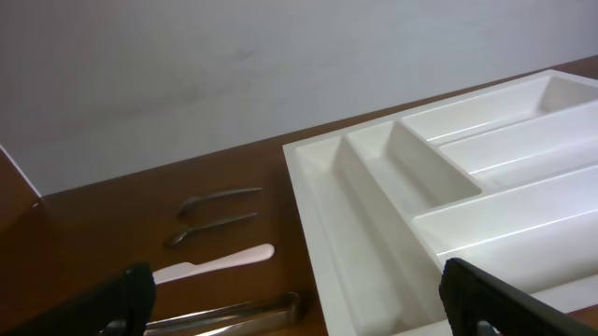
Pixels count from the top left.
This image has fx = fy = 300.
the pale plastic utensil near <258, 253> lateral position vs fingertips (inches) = 1.9 to the left
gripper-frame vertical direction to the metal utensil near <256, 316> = down
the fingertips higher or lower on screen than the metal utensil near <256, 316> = higher
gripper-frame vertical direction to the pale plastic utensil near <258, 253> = down
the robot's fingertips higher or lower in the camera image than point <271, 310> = higher
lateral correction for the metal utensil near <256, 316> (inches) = 1.5 to the left
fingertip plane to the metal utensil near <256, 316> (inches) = 4.5
